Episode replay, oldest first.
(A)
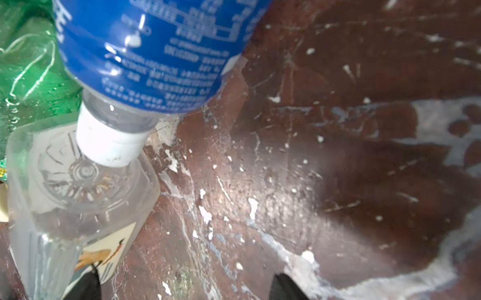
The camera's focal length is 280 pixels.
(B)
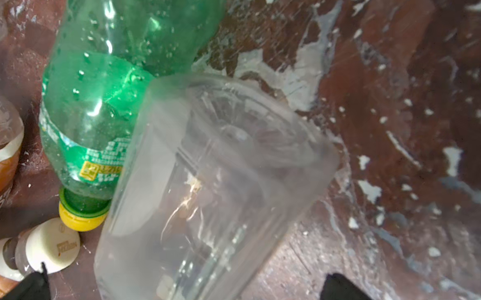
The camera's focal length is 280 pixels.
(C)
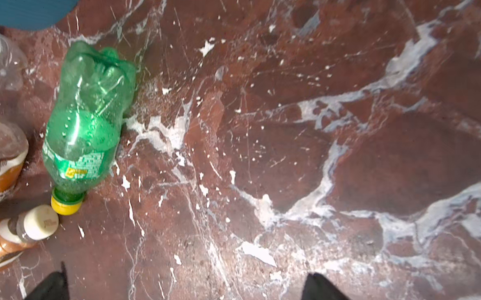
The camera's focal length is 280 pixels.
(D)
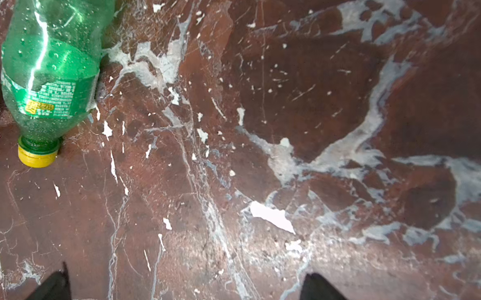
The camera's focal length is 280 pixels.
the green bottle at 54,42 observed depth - 14.0 centimeters
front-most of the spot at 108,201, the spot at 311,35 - the spot at 311,35
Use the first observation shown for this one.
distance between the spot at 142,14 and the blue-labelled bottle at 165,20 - 0.6 centimeters
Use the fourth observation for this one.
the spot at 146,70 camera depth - 18.5 centimeters
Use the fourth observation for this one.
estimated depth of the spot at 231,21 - 16.4 centimeters
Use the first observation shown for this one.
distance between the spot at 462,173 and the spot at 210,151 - 8.9 centimeters
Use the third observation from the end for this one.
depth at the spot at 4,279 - 16.7 centimeters
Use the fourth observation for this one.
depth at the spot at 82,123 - 20.9 centimeters
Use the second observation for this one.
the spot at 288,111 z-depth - 12.7 centimeters
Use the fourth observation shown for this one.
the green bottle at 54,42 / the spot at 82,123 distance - 8.1 centimeters
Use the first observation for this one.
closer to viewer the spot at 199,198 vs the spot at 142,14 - the spot at 142,14
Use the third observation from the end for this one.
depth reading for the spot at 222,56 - 13.5 centimeters
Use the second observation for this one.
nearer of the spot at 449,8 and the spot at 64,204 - the spot at 449,8
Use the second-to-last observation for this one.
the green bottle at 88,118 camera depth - 19.3 centimeters
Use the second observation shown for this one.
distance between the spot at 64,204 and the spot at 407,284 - 16.6 centimeters
